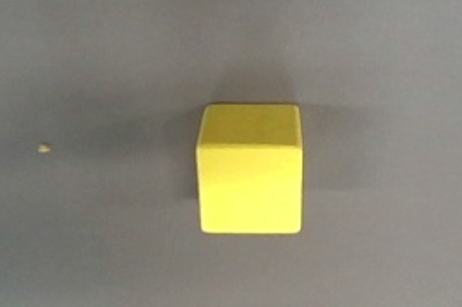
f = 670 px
A gripper closing on the block at (251, 172) needs an opening of about 5.0 centimeters.
